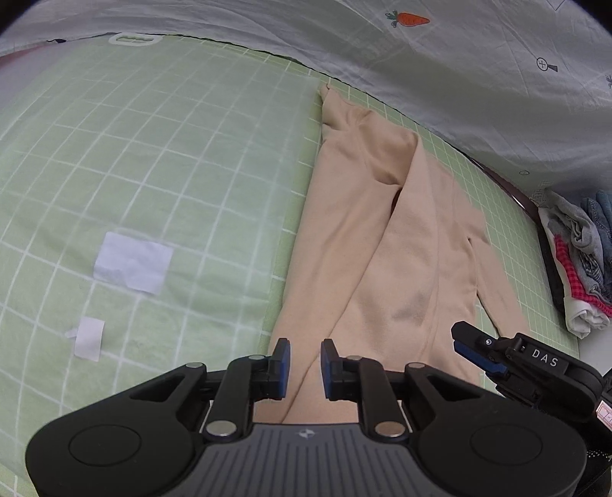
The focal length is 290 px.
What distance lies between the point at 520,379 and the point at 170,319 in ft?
0.83

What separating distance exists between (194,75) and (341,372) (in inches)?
15.13

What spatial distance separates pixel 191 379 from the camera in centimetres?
8.2

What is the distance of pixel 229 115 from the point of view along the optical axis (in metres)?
0.28

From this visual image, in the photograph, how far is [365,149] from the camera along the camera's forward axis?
0.32 meters

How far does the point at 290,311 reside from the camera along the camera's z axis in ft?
0.68

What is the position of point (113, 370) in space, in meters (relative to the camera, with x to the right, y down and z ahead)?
(-0.127, 0.061, 0.152)

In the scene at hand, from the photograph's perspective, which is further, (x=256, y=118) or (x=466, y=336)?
(x=256, y=118)

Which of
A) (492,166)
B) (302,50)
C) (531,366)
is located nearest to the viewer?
(531,366)

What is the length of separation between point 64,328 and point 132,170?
5.73 inches

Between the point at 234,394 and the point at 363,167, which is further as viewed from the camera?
the point at 363,167

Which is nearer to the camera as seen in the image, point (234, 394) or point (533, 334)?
point (234, 394)

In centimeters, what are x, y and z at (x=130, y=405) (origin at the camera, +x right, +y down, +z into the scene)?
(-4.7, 3.4, 6.1)

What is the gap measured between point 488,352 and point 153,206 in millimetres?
286

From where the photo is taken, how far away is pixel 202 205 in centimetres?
22.4

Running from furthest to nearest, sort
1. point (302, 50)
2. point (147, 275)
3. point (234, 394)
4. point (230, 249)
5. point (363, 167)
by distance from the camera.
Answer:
point (302, 50)
point (363, 167)
point (230, 249)
point (147, 275)
point (234, 394)

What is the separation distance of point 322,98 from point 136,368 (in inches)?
15.83

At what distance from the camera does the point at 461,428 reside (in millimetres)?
54

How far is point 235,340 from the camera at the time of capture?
0.20m

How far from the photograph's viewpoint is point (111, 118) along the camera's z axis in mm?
213

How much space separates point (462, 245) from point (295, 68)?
0.38m

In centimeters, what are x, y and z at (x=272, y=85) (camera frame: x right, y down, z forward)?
(-4.6, -26.9, 33.1)

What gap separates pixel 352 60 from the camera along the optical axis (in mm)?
402
